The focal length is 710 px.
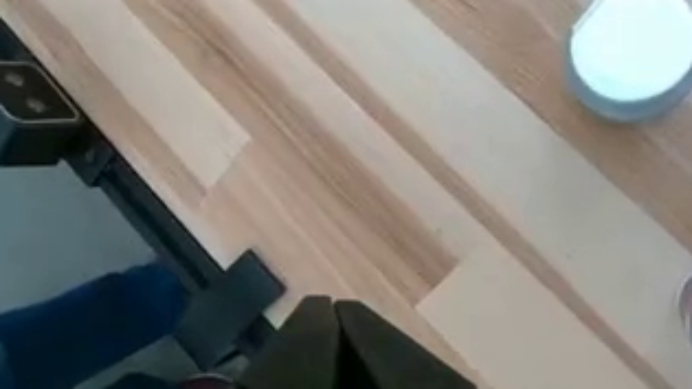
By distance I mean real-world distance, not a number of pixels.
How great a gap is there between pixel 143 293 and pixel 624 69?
1100mm

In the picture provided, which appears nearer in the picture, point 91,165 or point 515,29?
point 515,29

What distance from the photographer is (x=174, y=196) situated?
331 mm

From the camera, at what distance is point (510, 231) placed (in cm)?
28.1

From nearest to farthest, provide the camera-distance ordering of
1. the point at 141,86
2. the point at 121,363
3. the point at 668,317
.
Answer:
the point at 668,317 < the point at 141,86 < the point at 121,363

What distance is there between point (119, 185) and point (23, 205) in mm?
1202

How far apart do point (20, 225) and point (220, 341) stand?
49.51 inches

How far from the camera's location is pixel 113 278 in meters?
1.172

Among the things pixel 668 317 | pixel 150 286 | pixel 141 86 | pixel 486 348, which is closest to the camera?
pixel 668 317

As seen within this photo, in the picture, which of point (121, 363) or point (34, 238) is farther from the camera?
point (34, 238)

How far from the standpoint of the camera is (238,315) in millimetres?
314

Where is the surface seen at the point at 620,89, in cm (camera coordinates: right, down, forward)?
(6.3, -2.4, 17.2)

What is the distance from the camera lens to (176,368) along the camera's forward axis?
131.0cm

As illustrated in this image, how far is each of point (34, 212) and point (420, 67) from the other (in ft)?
4.260

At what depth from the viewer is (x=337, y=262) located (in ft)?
1.003

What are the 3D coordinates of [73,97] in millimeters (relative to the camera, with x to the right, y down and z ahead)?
(-138, -49, 347)

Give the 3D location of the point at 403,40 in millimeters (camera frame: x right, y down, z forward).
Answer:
(22, -61, 291)

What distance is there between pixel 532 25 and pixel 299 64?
0.094 metres

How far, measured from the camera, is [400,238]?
0.296 m

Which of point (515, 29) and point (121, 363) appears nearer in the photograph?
point (515, 29)

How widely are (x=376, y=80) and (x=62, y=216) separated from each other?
123.0cm

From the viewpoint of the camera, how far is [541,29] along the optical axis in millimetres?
273

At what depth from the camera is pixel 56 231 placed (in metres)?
1.382
